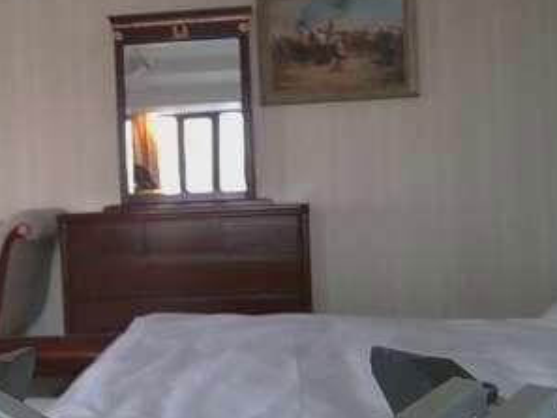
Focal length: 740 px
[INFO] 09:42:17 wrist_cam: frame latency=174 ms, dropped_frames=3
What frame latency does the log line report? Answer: 174 ms
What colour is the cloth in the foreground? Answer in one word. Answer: White
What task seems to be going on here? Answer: The gripper seems to be working over a bed, perhaps to straighten the bedding, though it isn't clear.
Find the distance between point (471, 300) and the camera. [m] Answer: 3.91
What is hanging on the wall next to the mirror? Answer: A framed painting is hanging to the right of the mirror.
